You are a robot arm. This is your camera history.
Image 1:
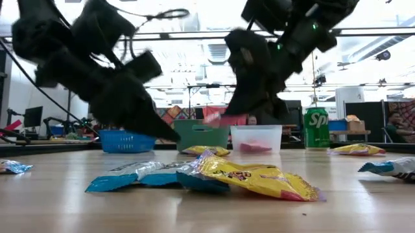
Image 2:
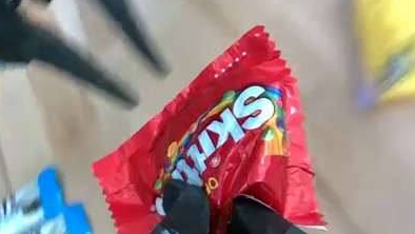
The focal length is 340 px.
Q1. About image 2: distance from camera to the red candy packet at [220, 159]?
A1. roughly 101 mm

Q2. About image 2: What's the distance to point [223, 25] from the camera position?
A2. roughly 217 mm

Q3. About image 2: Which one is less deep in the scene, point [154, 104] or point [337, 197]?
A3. point [337, 197]

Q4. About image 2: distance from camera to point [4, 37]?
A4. roughly 150 mm

